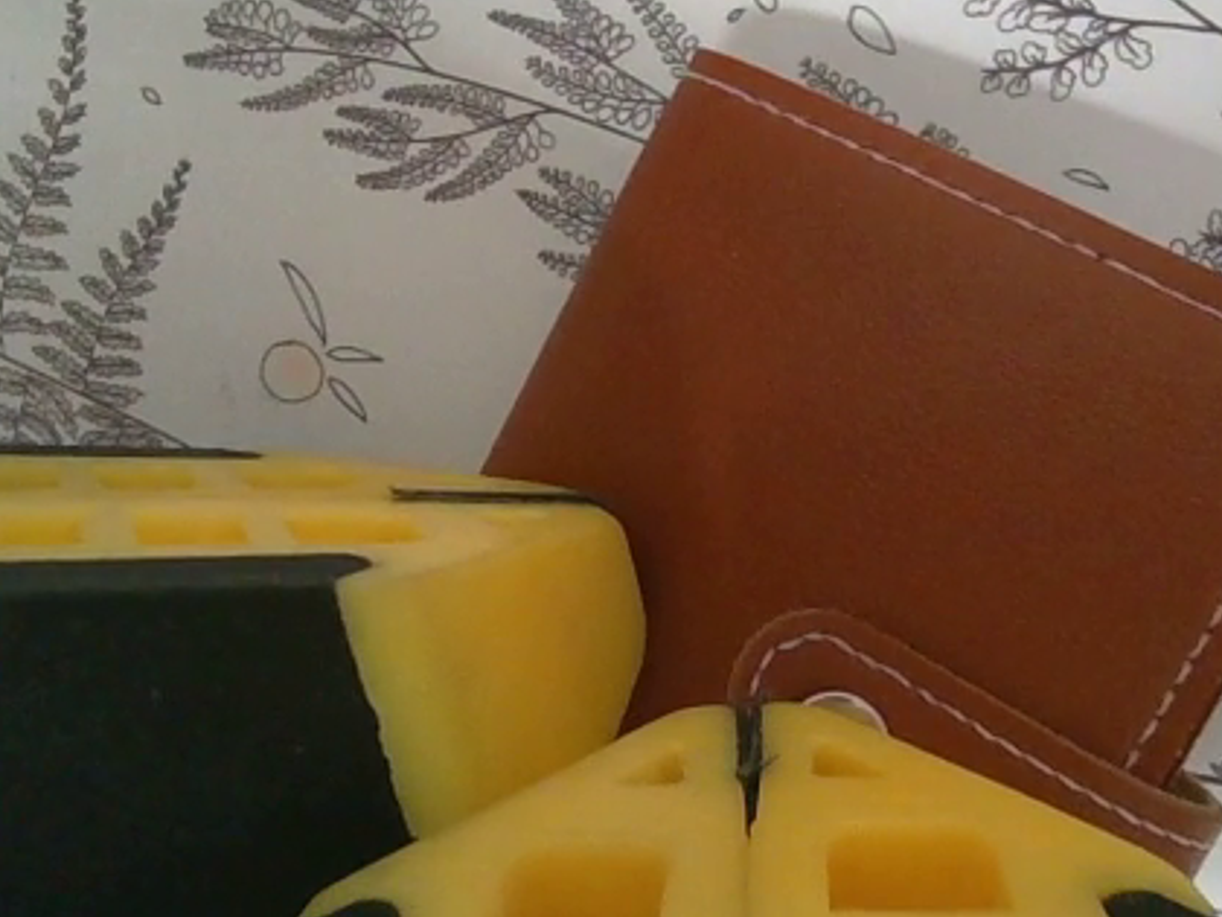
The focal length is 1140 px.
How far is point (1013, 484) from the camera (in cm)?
10.2
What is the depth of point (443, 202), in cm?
13.8
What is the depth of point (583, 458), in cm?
11.8
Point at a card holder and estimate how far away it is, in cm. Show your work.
Location: (958, 365)
Edges: (833, 686), (1049, 199)
Size in pixels = sqrt((1049 - 833)^2 + (686 - 199)^2) = 533 px
Actual size ≈ 4.8 cm
Depth = focal length * actual size / size in pixels = 1140 * 4.8 / 533 = 10.3 cm
